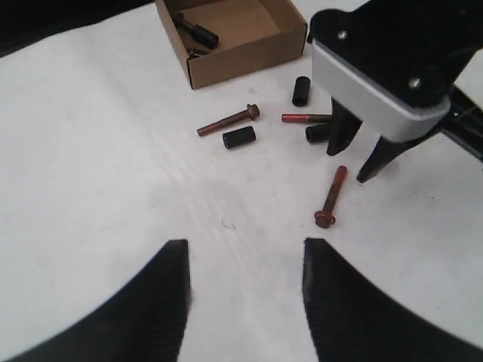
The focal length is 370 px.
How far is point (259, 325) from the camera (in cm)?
31.1
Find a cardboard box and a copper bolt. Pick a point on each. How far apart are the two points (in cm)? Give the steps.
Cardboard box: at (270, 45), depth ≈ 43.6 cm
Copper bolt: at (252, 112), depth ≈ 41.3 cm
Offset in the image plane ≈ 8.4 cm
Depth offset = 43.6 − 41.3 = 2.3 cm
Total distance = √(offset in the image plane² + depth offset²) = √(8.4² + 2.3²) = 8.7 cm
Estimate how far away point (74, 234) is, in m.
0.352
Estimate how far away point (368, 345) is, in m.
0.065
